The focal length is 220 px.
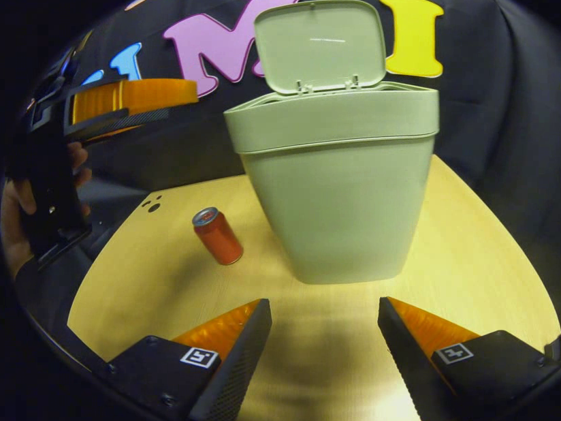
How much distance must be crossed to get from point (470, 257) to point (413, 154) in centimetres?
26.1

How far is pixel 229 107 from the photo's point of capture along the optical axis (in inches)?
19.19

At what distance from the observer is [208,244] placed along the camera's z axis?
0.380m

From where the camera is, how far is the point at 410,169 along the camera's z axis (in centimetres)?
15.7

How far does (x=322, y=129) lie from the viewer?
14.8 centimetres

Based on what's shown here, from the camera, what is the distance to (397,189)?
0.173 meters

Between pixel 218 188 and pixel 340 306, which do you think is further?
pixel 218 188

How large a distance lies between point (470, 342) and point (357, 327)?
217mm

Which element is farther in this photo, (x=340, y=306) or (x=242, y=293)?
(x=242, y=293)

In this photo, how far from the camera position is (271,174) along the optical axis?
0.188m

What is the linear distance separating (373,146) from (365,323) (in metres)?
0.247

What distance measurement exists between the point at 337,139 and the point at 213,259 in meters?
0.380

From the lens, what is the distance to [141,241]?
56.5 centimetres

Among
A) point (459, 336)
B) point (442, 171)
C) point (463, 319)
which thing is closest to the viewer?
point (459, 336)

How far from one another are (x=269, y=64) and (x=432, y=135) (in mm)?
268

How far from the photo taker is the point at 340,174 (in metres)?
0.174

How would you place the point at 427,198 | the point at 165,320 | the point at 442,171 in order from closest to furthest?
the point at 165,320 → the point at 427,198 → the point at 442,171

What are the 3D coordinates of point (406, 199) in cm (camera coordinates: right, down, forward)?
(11.7, -1.2, 18.0)

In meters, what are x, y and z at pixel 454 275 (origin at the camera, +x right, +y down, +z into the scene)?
(0.255, 0.114, 0.236)

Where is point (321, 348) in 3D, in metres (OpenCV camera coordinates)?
(0.043, 0.203, 0.226)

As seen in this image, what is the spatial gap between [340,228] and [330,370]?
0.207 metres

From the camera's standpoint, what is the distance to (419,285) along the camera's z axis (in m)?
0.251

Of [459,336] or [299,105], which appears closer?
[459,336]
